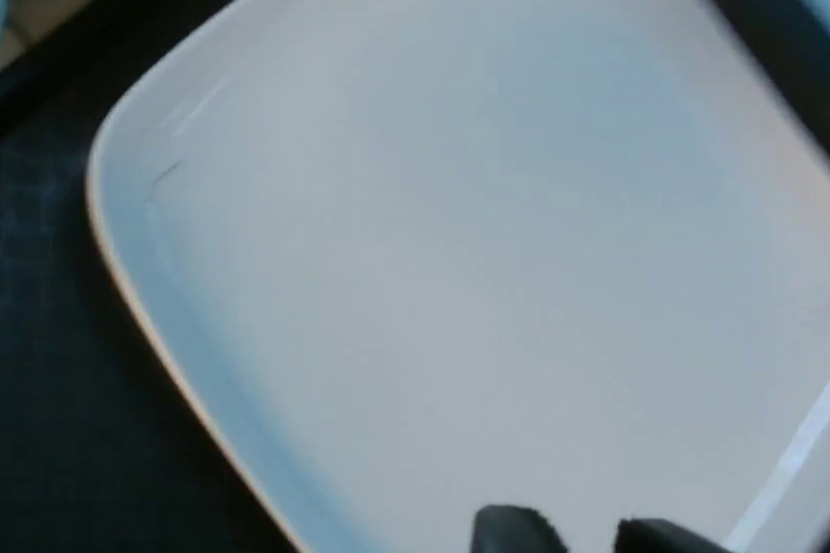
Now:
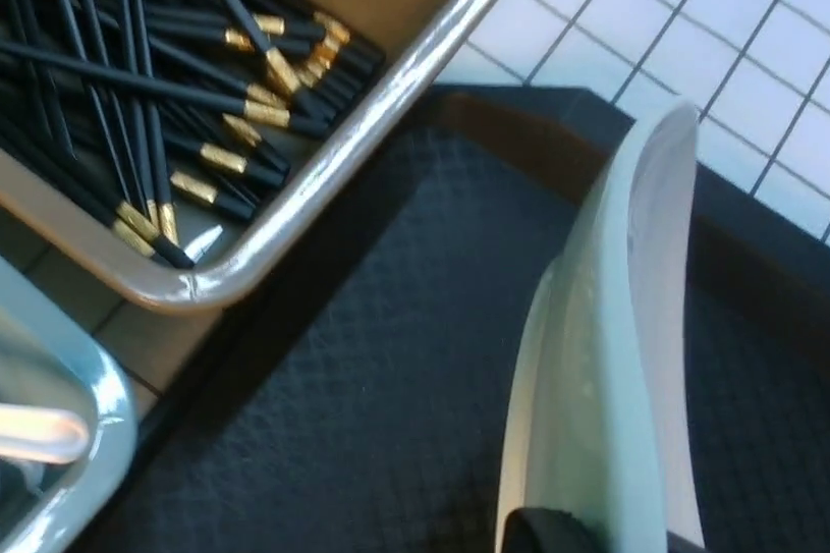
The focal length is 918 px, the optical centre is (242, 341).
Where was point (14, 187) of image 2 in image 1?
out of view
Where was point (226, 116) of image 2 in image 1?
out of view
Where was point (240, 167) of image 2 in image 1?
out of view
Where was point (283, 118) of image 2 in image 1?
out of view
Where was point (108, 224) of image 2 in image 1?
out of view
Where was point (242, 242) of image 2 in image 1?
out of view
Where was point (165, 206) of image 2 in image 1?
out of view
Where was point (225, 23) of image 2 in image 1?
out of view
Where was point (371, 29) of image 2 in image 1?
out of view
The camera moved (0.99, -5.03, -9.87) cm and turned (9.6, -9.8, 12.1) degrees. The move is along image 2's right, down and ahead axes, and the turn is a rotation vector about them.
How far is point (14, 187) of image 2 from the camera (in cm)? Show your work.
Match in image 1: out of view, so can't triangulate
Depth by eye ≈ 29.5 cm
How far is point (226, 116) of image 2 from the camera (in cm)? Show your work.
Match in image 1: out of view, so can't triangulate
Depth by eye ≈ 40.4 cm
